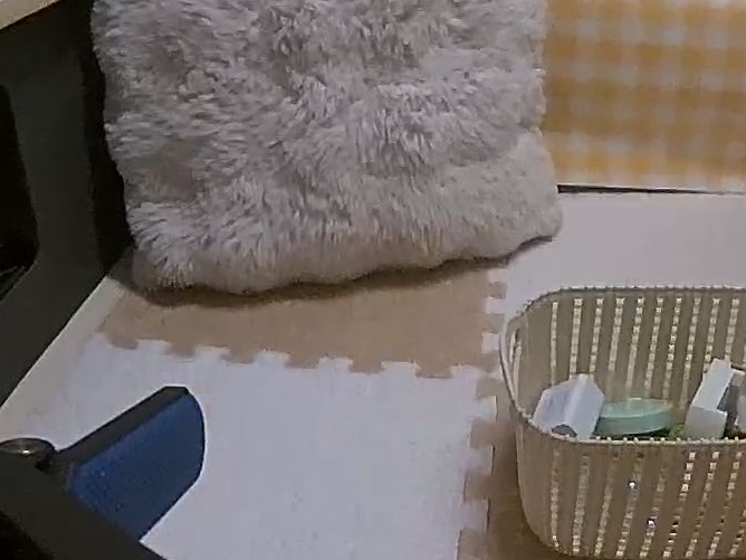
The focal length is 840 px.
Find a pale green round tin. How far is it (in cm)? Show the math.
Pixel: (637, 414)
Endpoints: (599, 418), (675, 418)
Size in the image = 675 - 599 = 76 px
Actual size ≈ 4.5 cm
Depth = focal length · actual size / size in the image = 840 · 4.5 / 76 = 49.7 cm
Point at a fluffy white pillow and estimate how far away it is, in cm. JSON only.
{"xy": [313, 54], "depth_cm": 58.5}
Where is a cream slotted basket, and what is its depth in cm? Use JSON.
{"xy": [637, 491], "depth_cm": 37.8}
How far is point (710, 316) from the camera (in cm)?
49.1
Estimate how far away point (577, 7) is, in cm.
73.0
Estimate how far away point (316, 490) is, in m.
0.46
